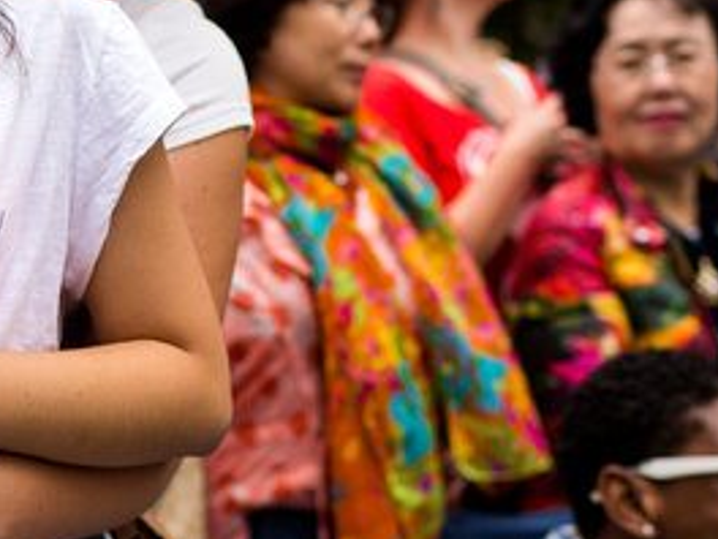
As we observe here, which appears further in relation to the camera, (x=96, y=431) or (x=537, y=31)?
(x=537, y=31)

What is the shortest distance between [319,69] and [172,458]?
2301mm

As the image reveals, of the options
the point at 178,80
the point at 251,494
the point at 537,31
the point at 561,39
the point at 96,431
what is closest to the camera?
the point at 96,431

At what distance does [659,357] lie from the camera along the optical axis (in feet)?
12.3

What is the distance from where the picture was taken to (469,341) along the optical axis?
428 centimetres

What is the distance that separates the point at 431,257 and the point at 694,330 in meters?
0.61

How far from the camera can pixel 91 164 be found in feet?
6.77

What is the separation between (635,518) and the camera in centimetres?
358

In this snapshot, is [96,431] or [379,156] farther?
[379,156]

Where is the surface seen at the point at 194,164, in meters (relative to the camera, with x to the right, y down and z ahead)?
(-0.20, -0.13, 2.51)

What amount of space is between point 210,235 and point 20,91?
0.50 metres

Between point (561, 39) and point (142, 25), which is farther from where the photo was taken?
point (561, 39)

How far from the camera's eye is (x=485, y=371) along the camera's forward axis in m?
4.27

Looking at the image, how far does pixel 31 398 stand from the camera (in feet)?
6.51

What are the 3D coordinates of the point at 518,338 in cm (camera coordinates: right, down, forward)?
(36, 15, 460)

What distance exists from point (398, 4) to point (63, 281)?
3.27 meters

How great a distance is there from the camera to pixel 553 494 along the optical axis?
4.51 meters

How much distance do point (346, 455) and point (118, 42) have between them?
7.15 ft

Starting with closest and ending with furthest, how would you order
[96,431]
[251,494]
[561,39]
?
1. [96,431]
2. [251,494]
3. [561,39]

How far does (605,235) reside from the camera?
4.54 metres

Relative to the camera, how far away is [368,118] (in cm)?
474

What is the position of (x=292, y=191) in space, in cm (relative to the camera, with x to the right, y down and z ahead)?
(-14, -16, 431)

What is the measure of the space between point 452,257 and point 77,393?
243 cm
